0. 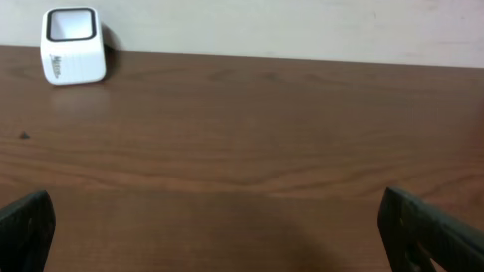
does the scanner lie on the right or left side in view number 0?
left
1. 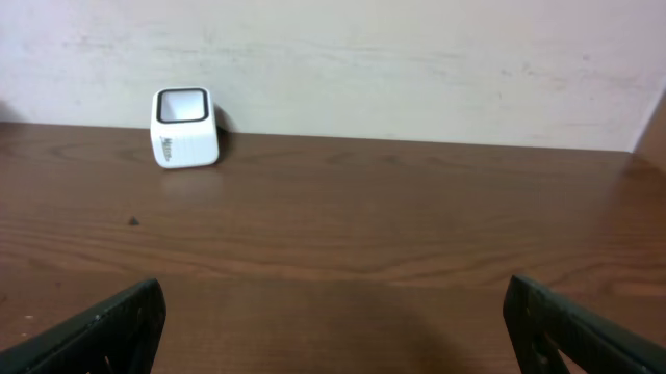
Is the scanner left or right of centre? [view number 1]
left
